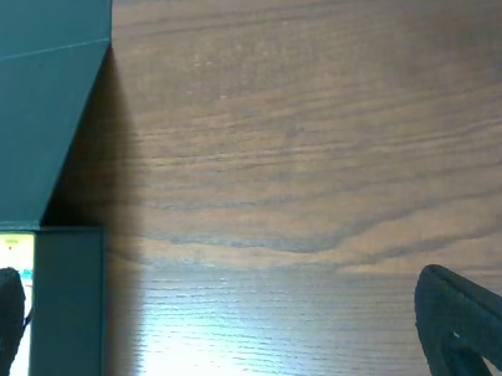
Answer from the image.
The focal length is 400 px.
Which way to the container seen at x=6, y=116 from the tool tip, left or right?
Left.
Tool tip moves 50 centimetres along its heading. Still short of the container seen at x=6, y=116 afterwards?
Nope.
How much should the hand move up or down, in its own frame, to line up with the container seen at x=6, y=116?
4.3 centimetres down.
